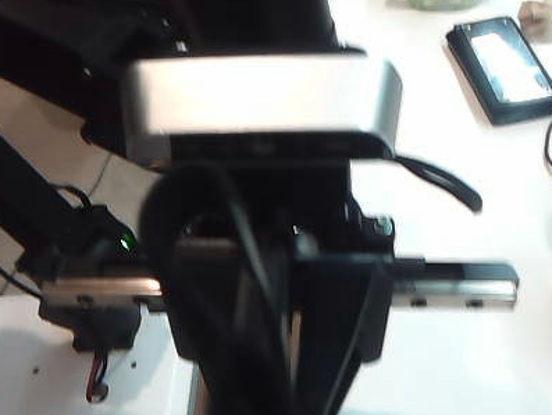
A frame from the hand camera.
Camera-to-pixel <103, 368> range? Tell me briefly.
The depth is 23 inches.
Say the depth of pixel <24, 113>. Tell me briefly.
Roughly 86 inches from the viewpoint.
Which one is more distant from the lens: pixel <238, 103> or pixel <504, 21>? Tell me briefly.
Pixel <504, 21> is more distant.
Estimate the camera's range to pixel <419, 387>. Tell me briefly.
21 inches, roughly.
